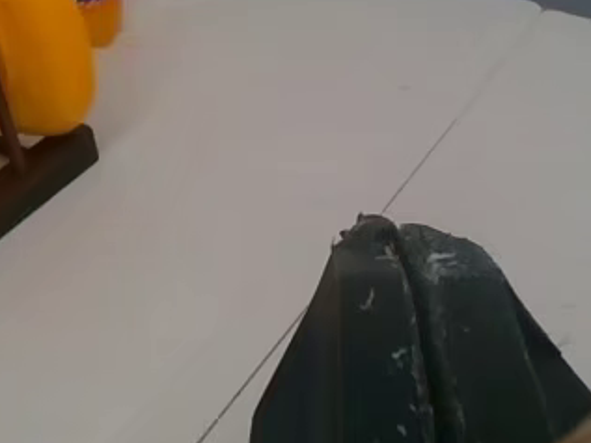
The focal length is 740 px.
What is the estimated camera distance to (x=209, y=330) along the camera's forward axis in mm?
338

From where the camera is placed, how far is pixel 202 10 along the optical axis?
56.0 cm

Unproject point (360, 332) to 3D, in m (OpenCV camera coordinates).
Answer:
(0.006, 0.010, 0.069)

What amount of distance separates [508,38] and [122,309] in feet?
1.14

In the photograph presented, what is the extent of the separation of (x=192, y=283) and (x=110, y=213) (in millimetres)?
69

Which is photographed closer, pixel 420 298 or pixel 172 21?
pixel 420 298

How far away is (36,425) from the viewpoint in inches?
12.02

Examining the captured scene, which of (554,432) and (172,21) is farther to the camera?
(172,21)

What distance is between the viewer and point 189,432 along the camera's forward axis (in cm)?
30.1

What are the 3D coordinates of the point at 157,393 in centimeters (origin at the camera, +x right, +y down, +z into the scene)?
(-5.8, 7.2, 31.5)

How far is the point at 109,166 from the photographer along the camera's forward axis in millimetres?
419

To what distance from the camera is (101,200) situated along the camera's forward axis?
0.40 m

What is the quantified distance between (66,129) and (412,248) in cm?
30.5

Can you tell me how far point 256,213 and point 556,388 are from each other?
0.33 m

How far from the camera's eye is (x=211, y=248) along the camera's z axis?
0.37 meters

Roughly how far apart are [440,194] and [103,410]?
0.21m

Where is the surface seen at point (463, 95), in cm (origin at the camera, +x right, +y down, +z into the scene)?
(11.0, -8.3, 47.5)

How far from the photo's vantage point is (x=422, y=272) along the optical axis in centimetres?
7.7

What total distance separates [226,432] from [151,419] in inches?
1.24

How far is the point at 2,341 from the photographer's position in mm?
336
